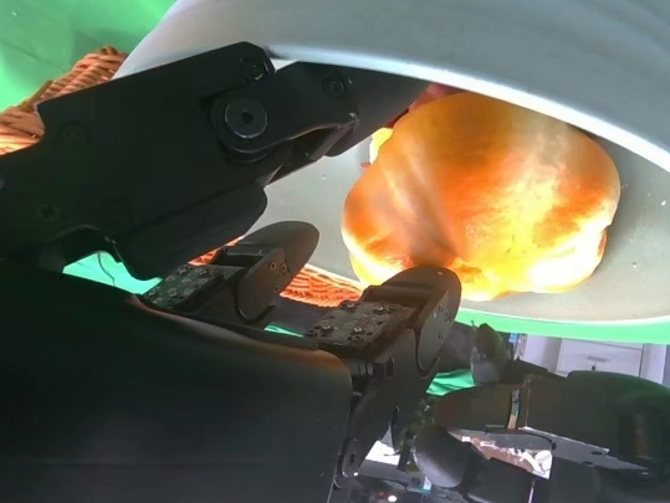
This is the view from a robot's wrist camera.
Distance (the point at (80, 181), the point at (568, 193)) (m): 0.118
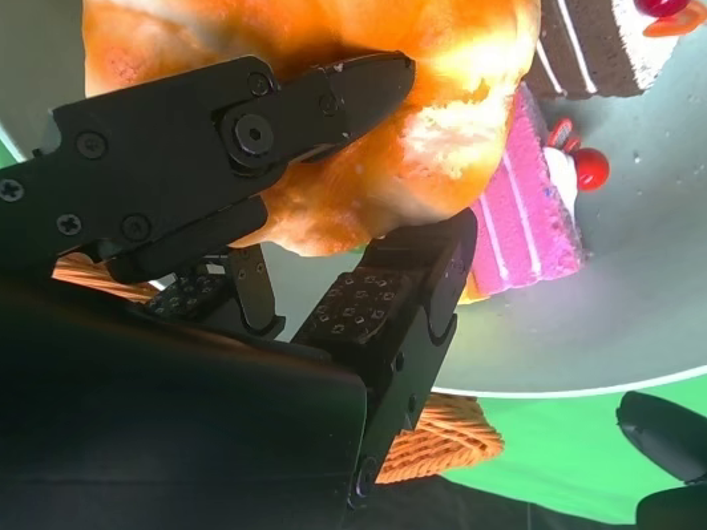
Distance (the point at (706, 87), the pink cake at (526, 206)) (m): 0.061
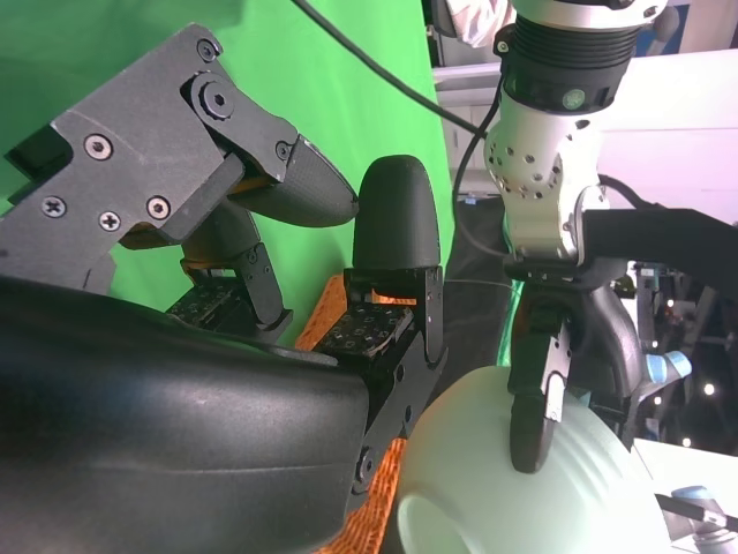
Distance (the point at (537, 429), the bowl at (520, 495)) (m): 0.040
